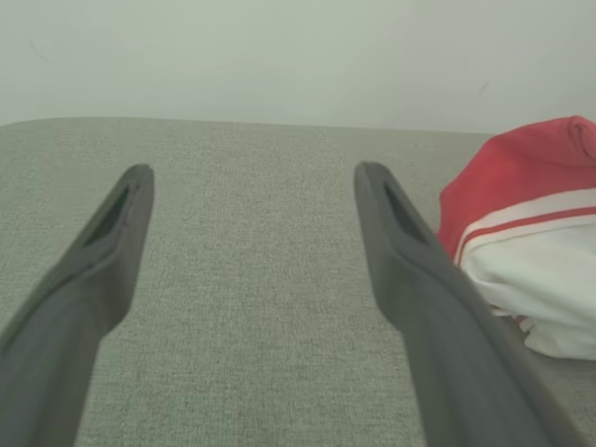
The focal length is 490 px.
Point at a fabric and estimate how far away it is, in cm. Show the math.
Pixel: (537, 196)
Endpoints: (530, 125), (549, 354)
Apparent size = sqrt((549 - 530)^2 + (354 - 125)^2) = 230 px
Physical size ≈ 11.4 cm
Depth = focal length * physical size / apparent size = 490 * 11.4 / 230 = 24.3 cm
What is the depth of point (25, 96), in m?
0.651
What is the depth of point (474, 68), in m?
0.633
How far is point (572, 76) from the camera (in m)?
0.637
